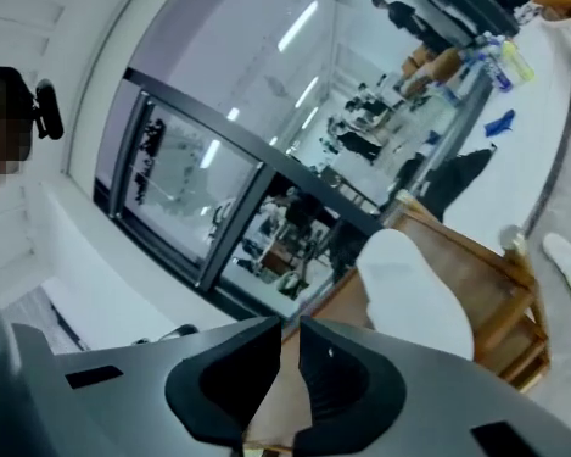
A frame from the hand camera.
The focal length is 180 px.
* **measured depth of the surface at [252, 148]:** 28.3 inches
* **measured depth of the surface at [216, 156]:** 31.9 inches
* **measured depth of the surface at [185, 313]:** 34.6 inches
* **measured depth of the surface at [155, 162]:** 34.6 inches
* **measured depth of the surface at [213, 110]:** 27.1 inches
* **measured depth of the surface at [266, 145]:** 27.9 inches
